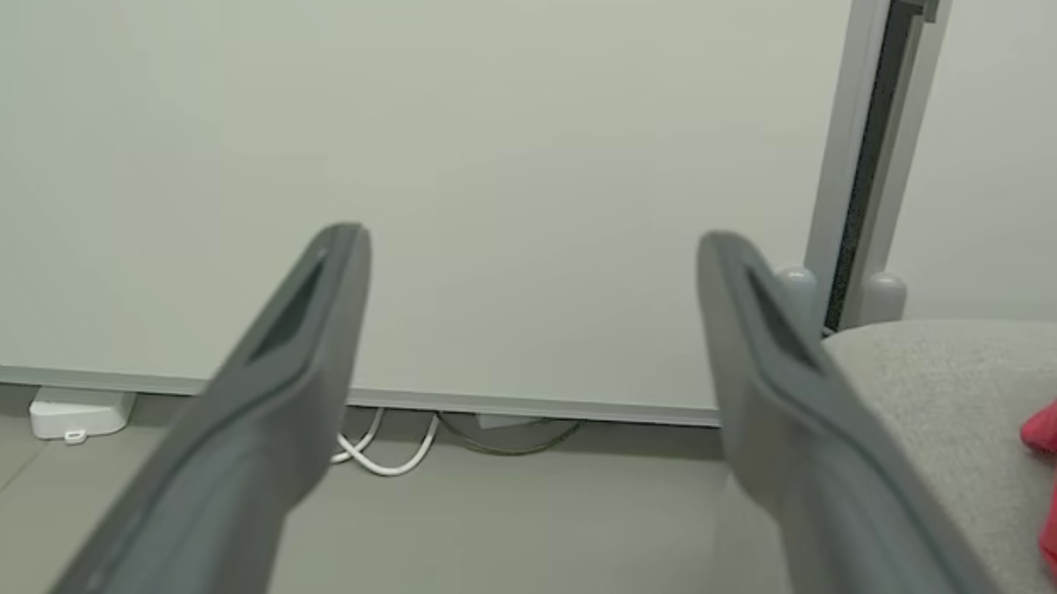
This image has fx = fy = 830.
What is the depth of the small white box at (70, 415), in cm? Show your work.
Physical span ≈ 9.7 cm
Edge pixels: (29, 412), (126, 420)
Span in pixels = sqrt((126 - 29)^2 + (420 - 412)^2) = 97 px
Depth = focal length * physical span / span in pixels = 830 * 9.7 / 97 = 83.0 cm
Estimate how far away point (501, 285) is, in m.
0.77
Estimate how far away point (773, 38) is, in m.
0.67
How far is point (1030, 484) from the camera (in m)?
0.34
